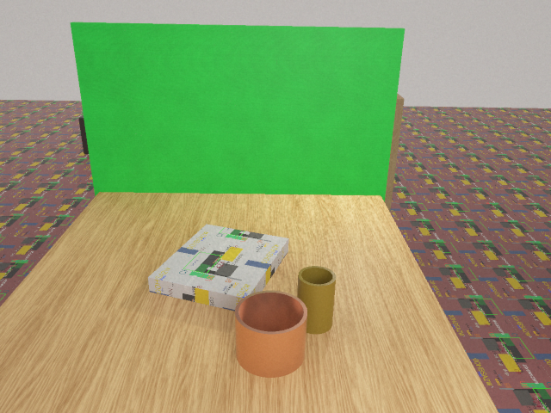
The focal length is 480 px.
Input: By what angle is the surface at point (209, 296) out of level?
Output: 90 degrees
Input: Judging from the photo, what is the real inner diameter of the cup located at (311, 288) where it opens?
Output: 4.5 cm
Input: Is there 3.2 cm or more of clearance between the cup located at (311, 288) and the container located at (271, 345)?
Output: No
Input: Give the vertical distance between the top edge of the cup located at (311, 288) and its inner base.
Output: 8.1 cm
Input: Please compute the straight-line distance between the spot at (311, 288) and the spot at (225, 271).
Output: 18.6 cm
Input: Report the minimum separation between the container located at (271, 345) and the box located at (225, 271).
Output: 4.6 cm
